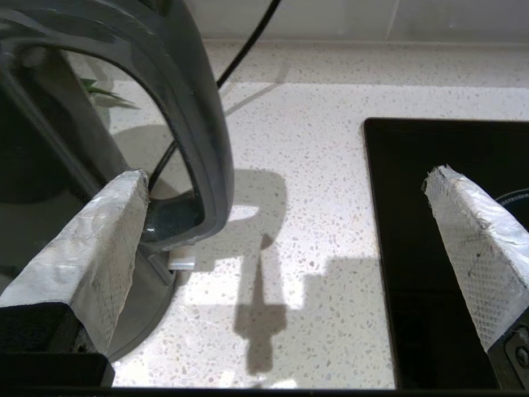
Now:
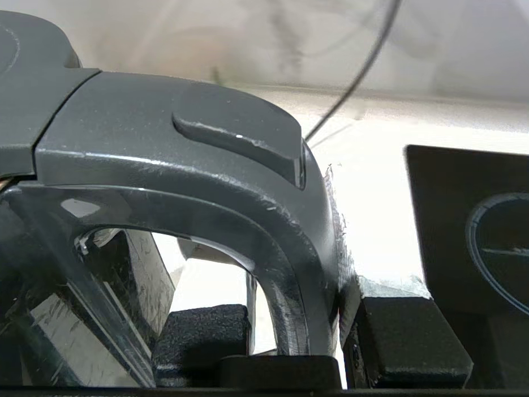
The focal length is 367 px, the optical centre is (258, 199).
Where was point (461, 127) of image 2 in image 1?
[439, 79]
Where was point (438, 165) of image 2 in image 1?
[406, 142]
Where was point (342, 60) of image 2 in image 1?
out of view
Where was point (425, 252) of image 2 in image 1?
[388, 299]
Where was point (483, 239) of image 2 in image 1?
hidden
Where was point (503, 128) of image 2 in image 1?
[500, 78]
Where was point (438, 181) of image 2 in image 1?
[407, 169]
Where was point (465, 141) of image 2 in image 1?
[446, 100]
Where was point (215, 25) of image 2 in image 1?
out of view
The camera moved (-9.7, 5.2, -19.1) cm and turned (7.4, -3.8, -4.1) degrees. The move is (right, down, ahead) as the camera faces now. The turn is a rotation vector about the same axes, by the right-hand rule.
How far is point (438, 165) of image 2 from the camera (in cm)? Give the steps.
Match in image 1: (406, 142)
Lens distortion: small
Without the rotation = (406, 142) rotated by (-7.4, 3.8, 4.1) degrees = (436, 201)
Disparity in y = 201 - 165 = 36 px
Pixels from centre = 201 - 199 = 2 px
Depth = (focal length * move down - pixels from centre * move ahead) / disparity = (367 * 5.2 - 2 * (-19.1)) / 36 = (1908.4 - (-38.2)) / 36 = 1946.6 / 36 = 54.1 cm
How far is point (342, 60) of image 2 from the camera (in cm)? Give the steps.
Match in image 1: out of view, so can't triangulate
Estimated depth ≈ 53.0 cm
